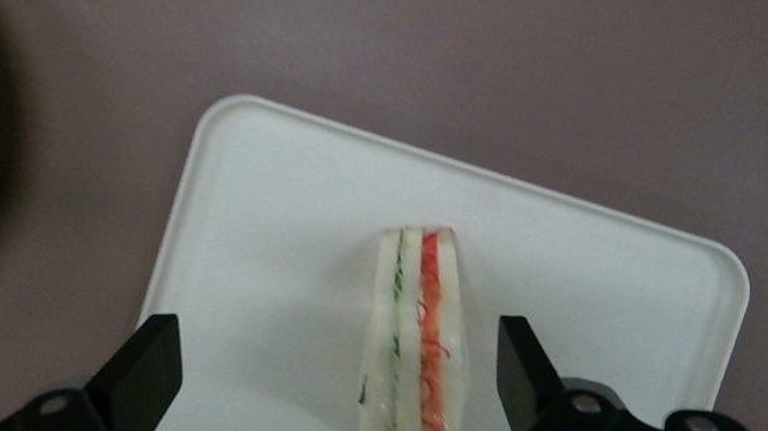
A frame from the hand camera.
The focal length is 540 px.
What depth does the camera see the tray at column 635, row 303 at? 36.2 centimeters
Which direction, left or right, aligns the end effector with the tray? Right
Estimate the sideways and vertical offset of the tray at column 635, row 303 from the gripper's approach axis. 18.3 centimeters right, 8.3 centimeters down
